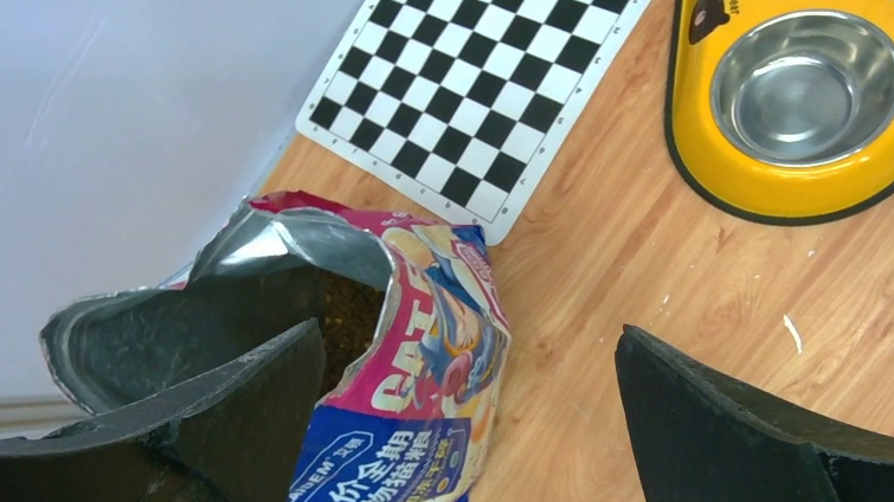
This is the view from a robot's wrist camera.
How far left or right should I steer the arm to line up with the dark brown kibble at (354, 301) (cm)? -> Close to 11.0 centimetres left.
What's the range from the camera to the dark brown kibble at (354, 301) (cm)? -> Estimated at 47.6 centimetres.
